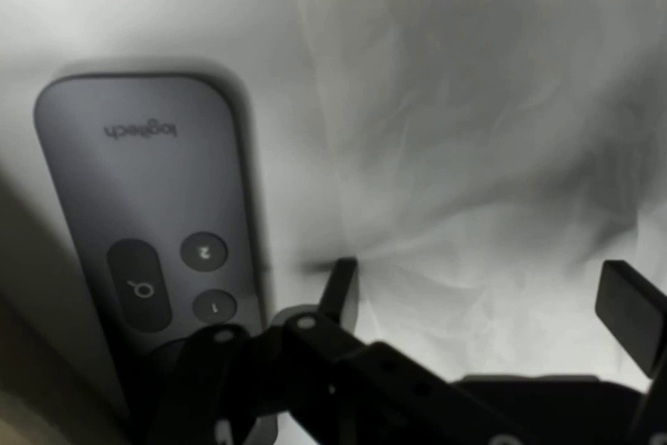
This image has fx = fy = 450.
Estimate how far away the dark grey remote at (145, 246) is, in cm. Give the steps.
True span ≈ 4.8 cm
Endpoints: (81, 265), (251, 216)
Apparent span = √((251 - 81)² + (265 - 216)²) = 177 px
Distance = focal length · true span / apparent span = 450 · 4.8 / 177 = 12.2 cm
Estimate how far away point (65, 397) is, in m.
0.131
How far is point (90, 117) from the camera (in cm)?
11.2
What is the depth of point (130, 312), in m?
0.135
